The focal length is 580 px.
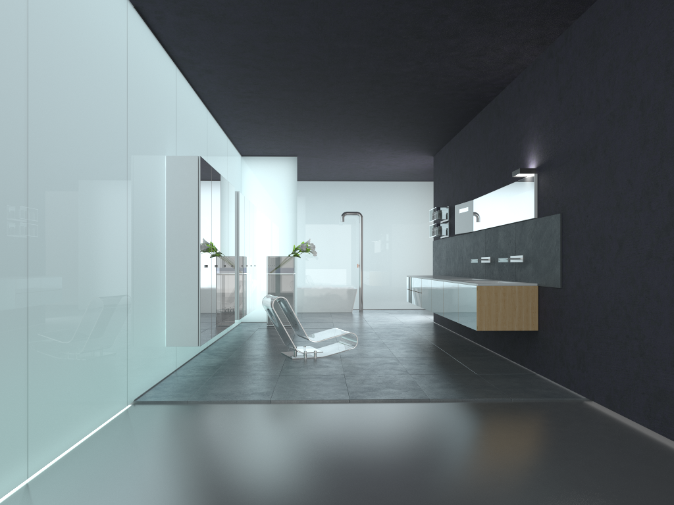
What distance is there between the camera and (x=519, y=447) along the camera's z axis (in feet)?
13.9

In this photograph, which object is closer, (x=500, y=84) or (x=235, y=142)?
(x=500, y=84)

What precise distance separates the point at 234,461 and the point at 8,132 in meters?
2.47

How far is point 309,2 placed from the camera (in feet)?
18.1

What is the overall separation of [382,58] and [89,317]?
4.54 meters

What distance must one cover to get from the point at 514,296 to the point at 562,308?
734 millimetres

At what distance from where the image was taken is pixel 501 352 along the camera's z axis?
8366 mm

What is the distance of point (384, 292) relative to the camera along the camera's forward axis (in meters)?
17.2

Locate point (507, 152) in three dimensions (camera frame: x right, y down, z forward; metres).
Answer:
(2.36, -1.56, 8.07)

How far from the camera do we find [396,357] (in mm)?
8238

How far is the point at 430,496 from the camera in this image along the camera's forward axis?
10.9 feet

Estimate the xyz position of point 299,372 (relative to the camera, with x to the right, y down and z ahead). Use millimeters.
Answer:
(-459, 1301, 7070)

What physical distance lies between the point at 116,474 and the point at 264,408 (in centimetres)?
186

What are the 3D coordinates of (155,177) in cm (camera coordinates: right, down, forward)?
(-197, -95, 632)

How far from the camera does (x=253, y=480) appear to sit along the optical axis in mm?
3583

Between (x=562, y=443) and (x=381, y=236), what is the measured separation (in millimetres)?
13027

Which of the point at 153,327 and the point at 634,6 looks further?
the point at 153,327

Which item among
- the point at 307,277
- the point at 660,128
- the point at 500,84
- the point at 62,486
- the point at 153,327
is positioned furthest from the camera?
the point at 307,277

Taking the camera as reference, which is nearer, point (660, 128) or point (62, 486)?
point (62, 486)

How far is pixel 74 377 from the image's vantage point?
425cm

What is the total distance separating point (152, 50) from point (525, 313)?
513 cm

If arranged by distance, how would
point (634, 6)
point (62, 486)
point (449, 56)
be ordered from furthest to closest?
point (449, 56), point (634, 6), point (62, 486)

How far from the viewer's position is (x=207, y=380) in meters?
6.59
